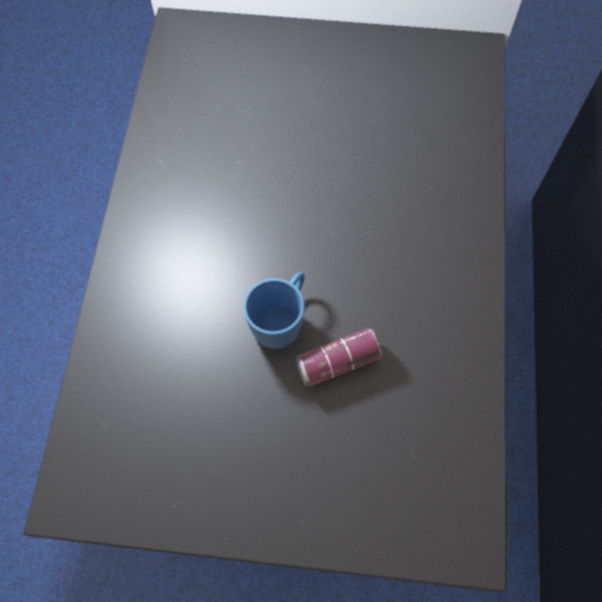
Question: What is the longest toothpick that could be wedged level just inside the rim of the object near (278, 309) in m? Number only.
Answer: 0.088

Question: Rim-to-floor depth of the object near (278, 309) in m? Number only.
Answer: 0.085

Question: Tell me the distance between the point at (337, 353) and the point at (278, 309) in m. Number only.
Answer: 0.145

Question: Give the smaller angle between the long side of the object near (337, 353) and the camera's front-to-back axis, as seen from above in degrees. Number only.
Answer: 69

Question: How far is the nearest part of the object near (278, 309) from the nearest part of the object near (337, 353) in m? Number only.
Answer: 0.030

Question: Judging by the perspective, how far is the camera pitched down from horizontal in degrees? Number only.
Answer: 66

